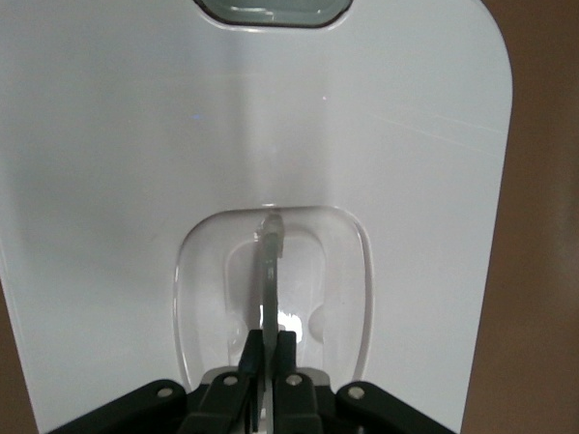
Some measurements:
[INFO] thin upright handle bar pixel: (269, 270)
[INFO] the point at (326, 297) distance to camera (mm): 190
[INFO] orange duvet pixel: no orange duvet in view
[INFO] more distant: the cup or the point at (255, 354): not visible
